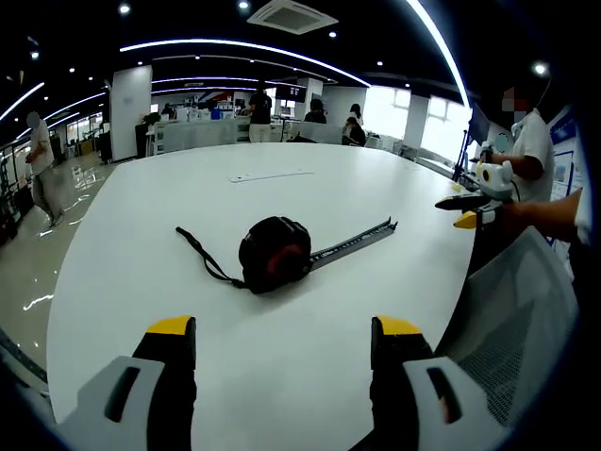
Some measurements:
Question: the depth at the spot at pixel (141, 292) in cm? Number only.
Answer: 18.7

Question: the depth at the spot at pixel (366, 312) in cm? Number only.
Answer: 22.4

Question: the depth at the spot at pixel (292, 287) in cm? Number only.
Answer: 24.8

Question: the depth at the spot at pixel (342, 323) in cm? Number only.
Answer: 20.9

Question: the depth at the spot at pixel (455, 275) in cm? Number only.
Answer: 29.8

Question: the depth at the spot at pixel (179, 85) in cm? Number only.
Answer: 454.2

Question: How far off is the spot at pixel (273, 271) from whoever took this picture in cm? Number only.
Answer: 21.5

